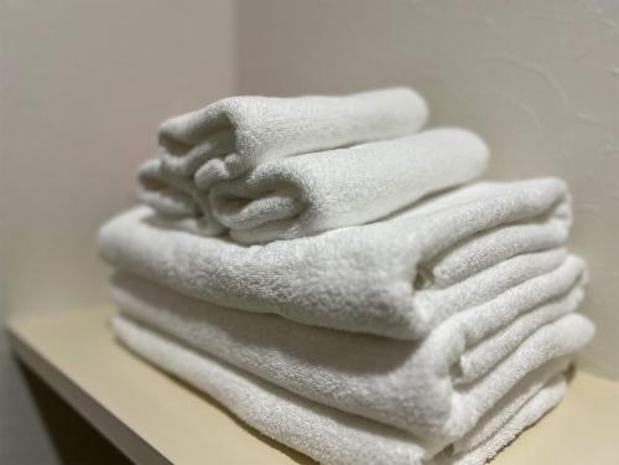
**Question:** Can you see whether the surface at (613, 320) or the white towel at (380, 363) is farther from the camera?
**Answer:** surface at (613, 320)

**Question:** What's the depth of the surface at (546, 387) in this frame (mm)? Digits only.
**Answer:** 803

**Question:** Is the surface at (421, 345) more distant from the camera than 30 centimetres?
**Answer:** Yes.

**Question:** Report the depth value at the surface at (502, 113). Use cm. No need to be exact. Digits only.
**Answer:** 89

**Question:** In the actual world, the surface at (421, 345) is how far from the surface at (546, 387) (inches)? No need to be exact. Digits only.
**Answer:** 8

